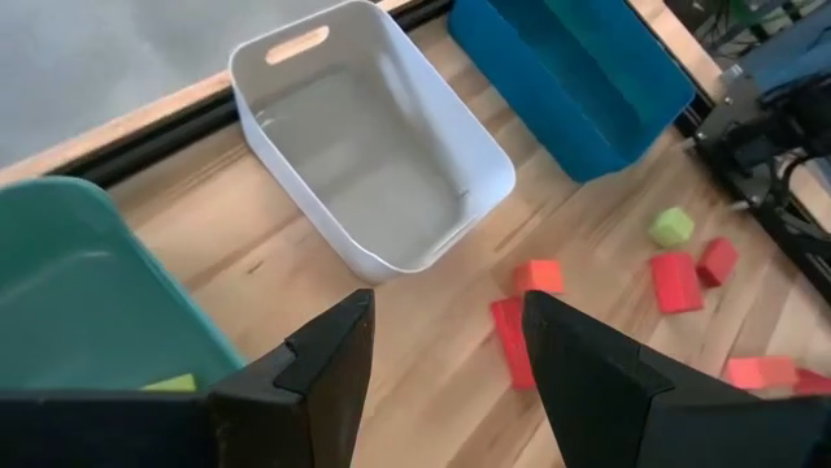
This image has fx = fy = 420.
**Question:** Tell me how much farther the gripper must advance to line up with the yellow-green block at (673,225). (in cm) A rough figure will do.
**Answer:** Around 34 centimeters forward.

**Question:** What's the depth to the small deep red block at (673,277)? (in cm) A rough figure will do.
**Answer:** 44 centimeters from the camera.

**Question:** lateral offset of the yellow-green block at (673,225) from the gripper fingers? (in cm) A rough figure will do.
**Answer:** Looks like 27 centimeters to the right.

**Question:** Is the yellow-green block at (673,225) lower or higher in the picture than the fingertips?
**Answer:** The yellow-green block at (673,225) is higher in the picture.

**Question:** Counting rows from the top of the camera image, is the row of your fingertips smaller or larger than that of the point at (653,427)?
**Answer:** The row number is smaller for the fingertips.

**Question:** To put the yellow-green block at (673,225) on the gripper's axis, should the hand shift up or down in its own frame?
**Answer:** In the gripper's own frame, pointing straight at the yellow-green block at (673,225) requires the gripper to move down.

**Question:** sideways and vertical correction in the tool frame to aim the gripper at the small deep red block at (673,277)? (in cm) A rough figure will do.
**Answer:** Shift 26 centimeters to the right and 13 centimeters down.

